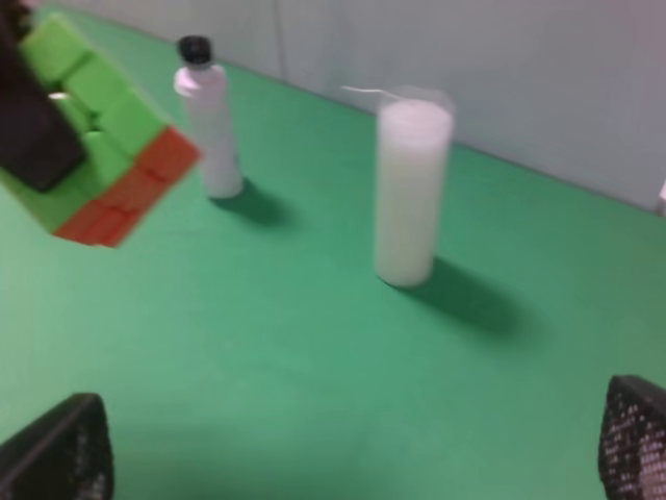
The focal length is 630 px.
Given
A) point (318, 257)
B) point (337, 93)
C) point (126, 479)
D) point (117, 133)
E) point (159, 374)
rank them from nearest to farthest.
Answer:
point (117, 133)
point (126, 479)
point (159, 374)
point (318, 257)
point (337, 93)

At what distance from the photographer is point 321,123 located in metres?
0.66

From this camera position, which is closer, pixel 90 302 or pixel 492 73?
pixel 90 302

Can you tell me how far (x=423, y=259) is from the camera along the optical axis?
0.48m

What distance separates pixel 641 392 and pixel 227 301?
41.2 centimetres

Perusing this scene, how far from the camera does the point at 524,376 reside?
45.7cm

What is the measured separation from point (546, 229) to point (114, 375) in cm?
37.2

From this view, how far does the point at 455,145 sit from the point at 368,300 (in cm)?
21.9

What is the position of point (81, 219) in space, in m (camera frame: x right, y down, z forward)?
(-0.081, -0.010, 0.204)

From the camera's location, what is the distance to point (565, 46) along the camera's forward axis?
51.6 centimetres

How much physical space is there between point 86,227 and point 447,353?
1.048 ft

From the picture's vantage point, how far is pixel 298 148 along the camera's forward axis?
632 mm

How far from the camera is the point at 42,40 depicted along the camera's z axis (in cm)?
19.3

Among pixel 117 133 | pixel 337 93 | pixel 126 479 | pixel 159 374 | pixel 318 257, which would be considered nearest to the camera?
pixel 117 133

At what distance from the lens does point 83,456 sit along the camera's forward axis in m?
0.11

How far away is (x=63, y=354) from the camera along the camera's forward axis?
0.47 meters

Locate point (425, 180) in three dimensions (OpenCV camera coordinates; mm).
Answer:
(59, -46, 414)

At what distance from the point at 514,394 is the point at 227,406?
20.1 cm

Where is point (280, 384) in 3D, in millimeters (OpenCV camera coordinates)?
(-39, 95, 452)

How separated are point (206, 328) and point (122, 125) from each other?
0.30 m

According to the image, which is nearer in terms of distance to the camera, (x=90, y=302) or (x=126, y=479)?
(x=126, y=479)

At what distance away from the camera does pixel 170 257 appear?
53.2 cm

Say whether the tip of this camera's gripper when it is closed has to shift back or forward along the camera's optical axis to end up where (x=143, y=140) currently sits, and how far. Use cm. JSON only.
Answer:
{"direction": "forward", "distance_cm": 7.8}

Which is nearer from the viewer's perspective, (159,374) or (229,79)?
(159,374)

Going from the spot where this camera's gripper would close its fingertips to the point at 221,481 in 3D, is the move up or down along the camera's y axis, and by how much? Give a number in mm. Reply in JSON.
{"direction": "down", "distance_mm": 116}

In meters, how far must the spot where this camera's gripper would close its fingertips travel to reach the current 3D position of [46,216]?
0.13

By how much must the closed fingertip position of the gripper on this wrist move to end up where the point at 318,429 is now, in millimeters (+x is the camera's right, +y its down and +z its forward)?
(-14, 90, 308)
